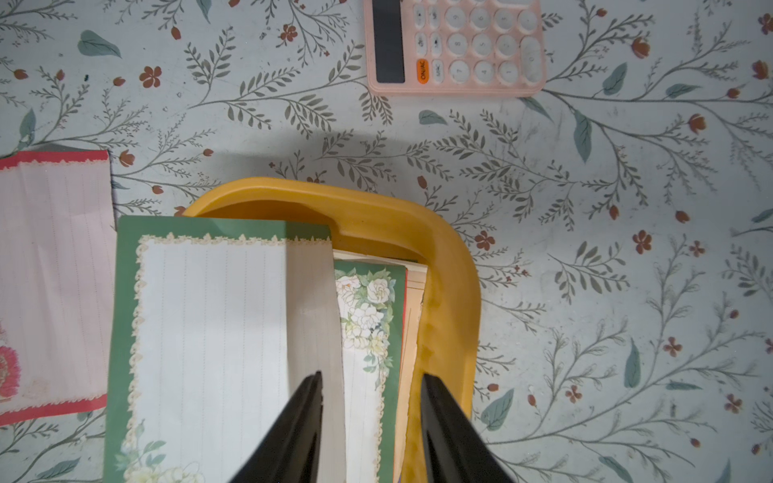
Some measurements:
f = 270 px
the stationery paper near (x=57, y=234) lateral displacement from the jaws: 0.230 m left
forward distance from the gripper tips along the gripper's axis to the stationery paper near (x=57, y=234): 0.110 m
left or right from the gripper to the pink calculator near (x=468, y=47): Right
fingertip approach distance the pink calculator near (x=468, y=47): 0.184 m
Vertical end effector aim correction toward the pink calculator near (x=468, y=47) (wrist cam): Up
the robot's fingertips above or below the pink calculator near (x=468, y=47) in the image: Below
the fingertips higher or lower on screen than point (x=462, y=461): Higher
